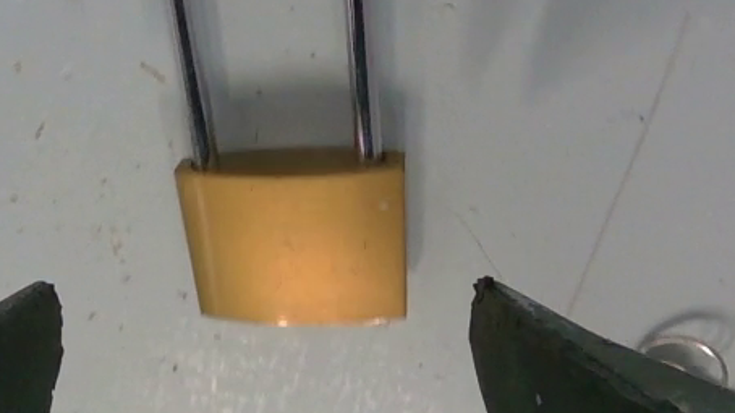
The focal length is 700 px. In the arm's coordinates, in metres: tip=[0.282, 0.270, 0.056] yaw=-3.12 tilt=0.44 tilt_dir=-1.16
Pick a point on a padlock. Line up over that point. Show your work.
Padlock: at (293, 211)
Spot straight below the gripper: (284, 234)
Error right in the picture ~ 0.003 m
Error up in the picture ~ 0.007 m
Picture right, in the arm's axes = (cos(yaw), sin(yaw)) = (cos(-3.12), sin(-3.12)) = (-1.000, -0.022)
Picture up, in the arm's axes = (-sin(yaw), cos(yaw)) = (0.022, -1.000)
Move = error right * picture right + error up * picture up = 0.003 * (-1.000, -0.022) + 0.007 * (0.022, -1.000) = (-0.003, -0.007) m
Goal = tip + move = (0.282, 0.270) + (-0.003, -0.007) = (0.279, 0.263) m
Length of the move = sqrt((-0.003)**2 + (-0.007)**2) = 0.008 m
Lined up before the move (within 0.02 m)? 0.008 < 0.02, so yes
